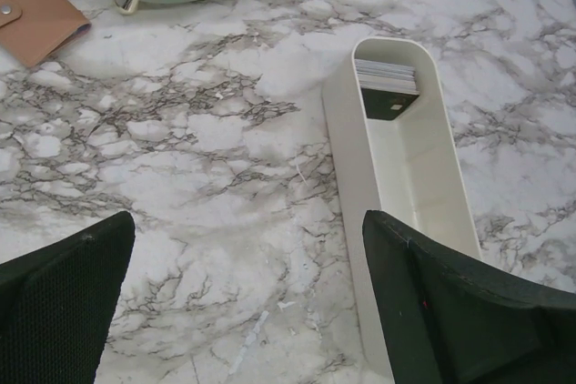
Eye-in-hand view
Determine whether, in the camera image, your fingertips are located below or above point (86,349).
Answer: Above
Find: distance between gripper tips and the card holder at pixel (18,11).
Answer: About 35.1 cm
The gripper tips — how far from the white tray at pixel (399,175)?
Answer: About 34.8 cm
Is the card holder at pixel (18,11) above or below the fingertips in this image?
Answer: Above
